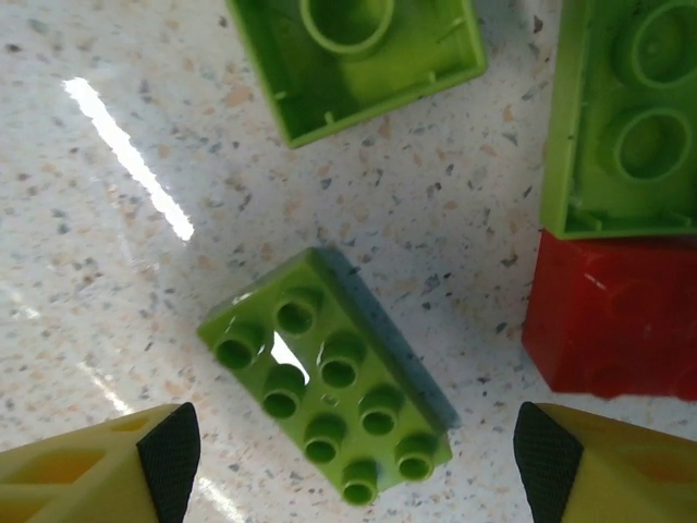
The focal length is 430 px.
I want to know how far the green lego at column 327, row 420 is from the camera. Report lengths in cm. Just the number. 10.1
How far is the spot at column 575, row 172 from where the picture was taken in cm? Just the number. 7.8
Which is closer: the spot at column 523, row 96, the spot at column 430, row 408? spot at column 523, row 96
What's the z-distance of the spot at column 118, row 73 from the camera in cm? Just the number. 8.4
Guess how far the spot at column 334, row 264 is from the lens. Report lengths in cm. Just the number. 9.8
For this image, determine the depth of the spot at column 630, row 288. Report lengths in cm. Just the number. 7.7
Determine whether the spot at column 369, row 217 is positioned at a distance of less than 20 cm from the camera. Return a boolean. true
Distance between the spot at column 334, row 264 and the green lego at column 327, row 420 please
Report lengths in cm. Just the number. 3.7
